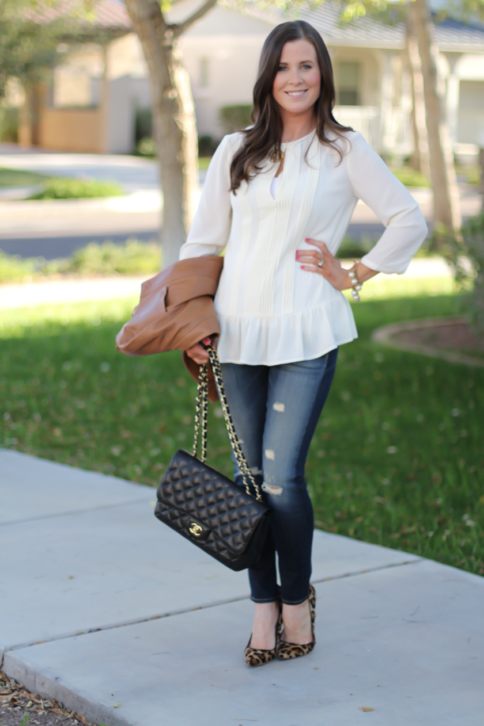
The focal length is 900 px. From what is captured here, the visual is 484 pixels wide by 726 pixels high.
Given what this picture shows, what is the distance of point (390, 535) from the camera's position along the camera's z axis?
14.3 feet

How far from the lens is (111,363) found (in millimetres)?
7617

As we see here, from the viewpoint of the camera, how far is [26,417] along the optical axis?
6.22m

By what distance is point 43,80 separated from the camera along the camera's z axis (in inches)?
976

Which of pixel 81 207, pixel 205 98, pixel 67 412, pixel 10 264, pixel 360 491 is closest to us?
pixel 360 491

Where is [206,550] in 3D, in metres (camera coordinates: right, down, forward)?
(-0.11, 0.60, 2.86)

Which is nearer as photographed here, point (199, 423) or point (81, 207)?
point (199, 423)

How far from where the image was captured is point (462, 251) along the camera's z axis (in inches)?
285

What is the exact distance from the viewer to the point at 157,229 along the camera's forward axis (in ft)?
58.2

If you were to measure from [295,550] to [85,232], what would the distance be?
14.6 meters

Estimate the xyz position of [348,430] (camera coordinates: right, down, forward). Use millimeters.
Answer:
(723, 458, 6078)

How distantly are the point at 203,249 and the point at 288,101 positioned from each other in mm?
575

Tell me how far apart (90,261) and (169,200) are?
9.29 feet

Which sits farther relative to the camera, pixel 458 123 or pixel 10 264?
pixel 458 123

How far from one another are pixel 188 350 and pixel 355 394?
4.11 meters

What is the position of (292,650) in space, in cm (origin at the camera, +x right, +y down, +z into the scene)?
(17, 97, 302)

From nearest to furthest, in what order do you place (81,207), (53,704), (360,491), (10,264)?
1. (53,704)
2. (360,491)
3. (10,264)
4. (81,207)

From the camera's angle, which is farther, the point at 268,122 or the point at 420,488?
the point at 420,488

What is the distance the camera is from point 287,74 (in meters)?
2.81

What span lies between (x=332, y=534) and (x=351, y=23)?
46.4 feet

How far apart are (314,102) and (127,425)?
144 inches

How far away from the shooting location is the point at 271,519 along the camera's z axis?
2941mm

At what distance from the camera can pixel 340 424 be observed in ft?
20.2
